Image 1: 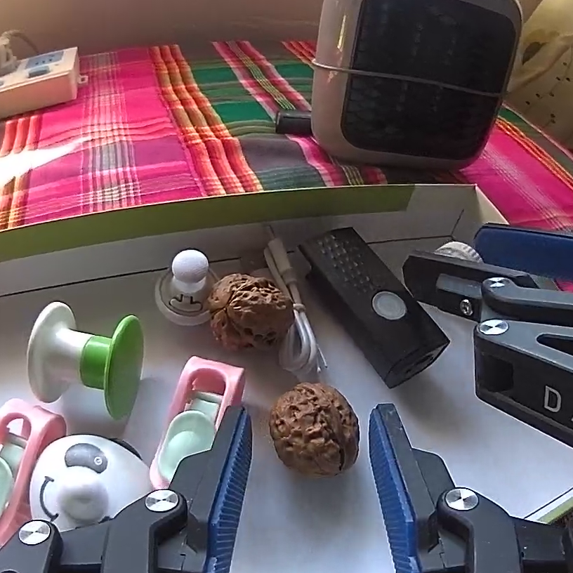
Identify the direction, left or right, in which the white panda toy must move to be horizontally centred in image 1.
right
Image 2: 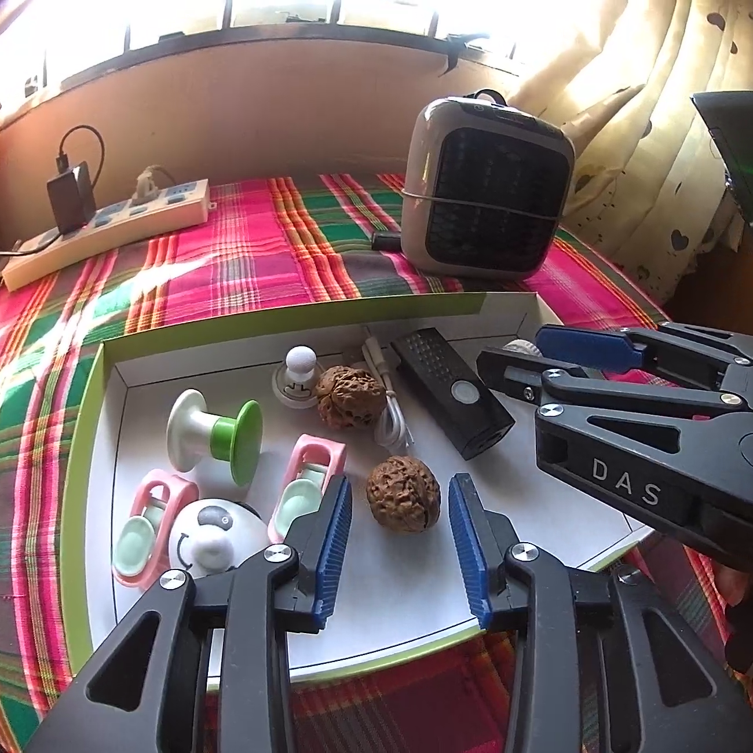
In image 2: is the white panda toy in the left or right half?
left
